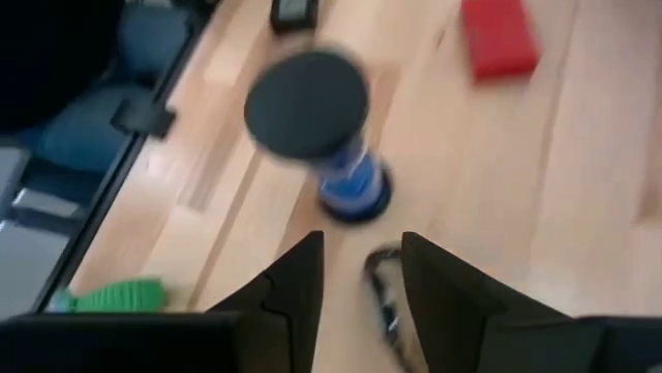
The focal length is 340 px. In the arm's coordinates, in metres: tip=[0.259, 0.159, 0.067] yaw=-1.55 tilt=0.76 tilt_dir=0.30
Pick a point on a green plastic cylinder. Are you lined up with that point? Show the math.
Green plastic cylinder: at (109, 295)
Where the gripper would land if lowered straight down: (389, 275)
Error right in the picture ≈ -0.155 m
Error up in the picture ≈ -0.011 m
Picture right, in the arm's axes = (cos(yaw), sin(yaw)) = (cos(-1.55), sin(-1.55)) = (0.021, -1.000)
Picture up, in the arm's axes = (-sin(yaw), cos(yaw)) = (1.000, 0.021)
Move = error right × picture right + error up × picture up = -0.155 × (0.021, -1.000) + (-0.011) × (1.000, 0.021) = (-0.014, 0.155) m
New position = tip + move = (0.259, 0.159) + (-0.014, 0.155) = (0.245, 0.314) m
Length of the move = √((-0.014)² + 0.155²) = 0.156 m
Lined up (within 0.02 m)? 0.156 ≥ 0.02, so no
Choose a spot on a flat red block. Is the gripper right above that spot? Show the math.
Flat red block: at (500, 41)
Where the gripper would land if lowered straight down: (389, 275)
Error right in the picture ≈ 0.075 m
Error up in the picture ≈ 0.132 m
Picture right, in the arm's axes = (cos(yaw), sin(yaw)) = (cos(-1.55), sin(-1.55)) = (0.021, -1.000)
Picture up, in the arm's axes = (-sin(yaw), cos(yaw)) = (1.000, 0.021)
Move = error right × picture right + error up × picture up = 0.075 × (0.021, -1.000) + 0.132 × (1.000, 0.021) = (0.134, -0.072) m
New position = tip + move = (0.259, 0.159) + (0.134, -0.072) = (0.393, 0.087) m
Length of the move = √(0.134² + (-0.072)²) = 0.152 m
Lined up (within 0.02 m)? 0.152 ≥ 0.02, so no
